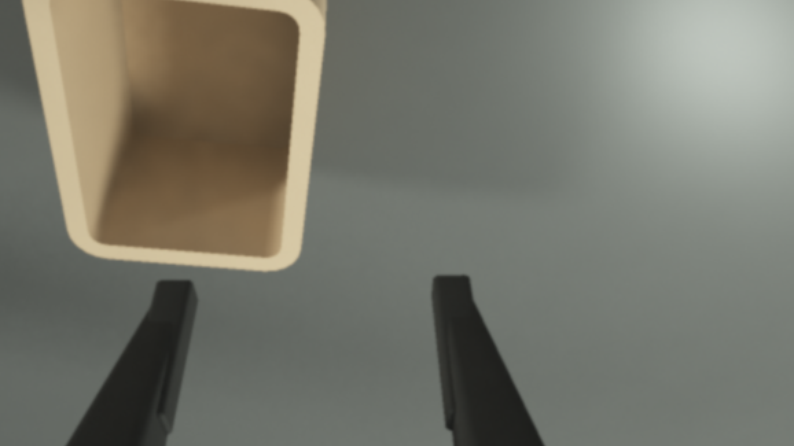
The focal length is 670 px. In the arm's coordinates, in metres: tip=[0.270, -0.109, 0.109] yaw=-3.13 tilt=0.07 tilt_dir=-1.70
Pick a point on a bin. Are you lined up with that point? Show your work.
Bin: at (183, 74)
Where the gripper would land: (325, 18)
Error right in the image: about -0.049 m
Error up in the image: about -0.018 m
Image right, in the arm's axes = (cos(yaw), sin(yaw)) = (cos(-3.13), sin(-3.13)) = (-1.000, -0.012)
Image up, in the arm's axes = (-sin(yaw), cos(yaw)) = (0.012, -1.000)
Move = error right * image right + error up * image up = -0.049 * (-1.000, -0.012) + (-0.018) * (0.012, -1.000) = (0.049, 0.019) m
New position = tip + move = (0.270, -0.109) + (0.049, 0.019) = (0.319, -0.090) m
Length of the move = sqrt(0.049^2 + 0.019^2) = 0.053 m
Lined up (within 0.02 m)? 0.053 >= 0.02, so no
